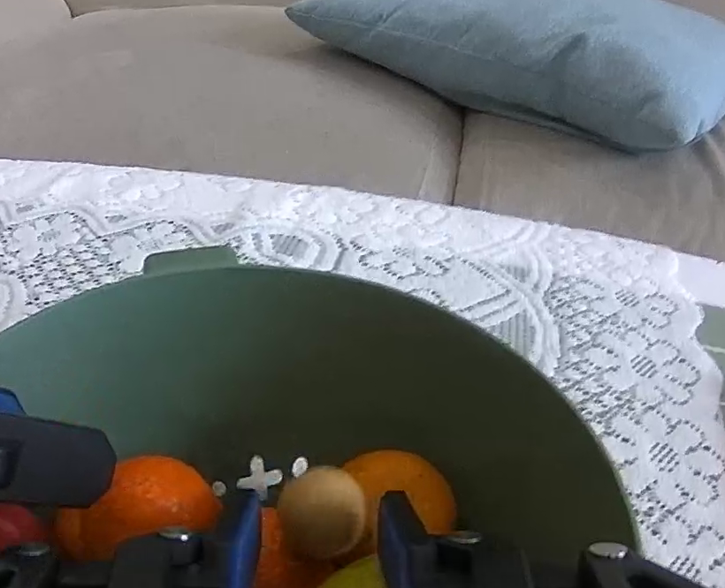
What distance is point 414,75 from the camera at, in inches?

25.8 in

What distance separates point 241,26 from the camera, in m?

0.811 m

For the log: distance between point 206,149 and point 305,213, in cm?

14.7 cm

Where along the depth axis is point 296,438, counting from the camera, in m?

0.242 m

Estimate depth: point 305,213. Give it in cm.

43.3 cm

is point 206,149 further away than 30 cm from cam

Yes

